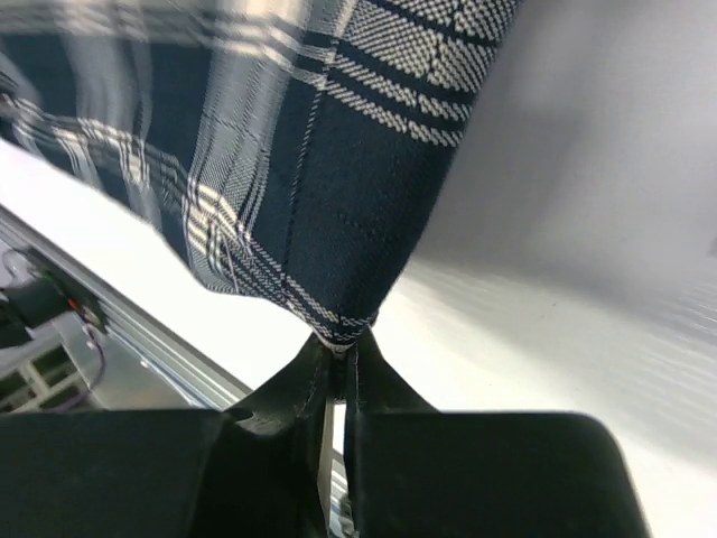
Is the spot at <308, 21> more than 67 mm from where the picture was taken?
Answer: Yes.
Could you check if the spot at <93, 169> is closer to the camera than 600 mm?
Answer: Yes.
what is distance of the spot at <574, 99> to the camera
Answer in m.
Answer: Around 0.114 m.
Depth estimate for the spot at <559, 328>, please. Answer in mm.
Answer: Around 155 mm.
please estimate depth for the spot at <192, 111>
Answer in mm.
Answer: Around 178 mm.
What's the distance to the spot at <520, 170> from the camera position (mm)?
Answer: Around 133 mm.
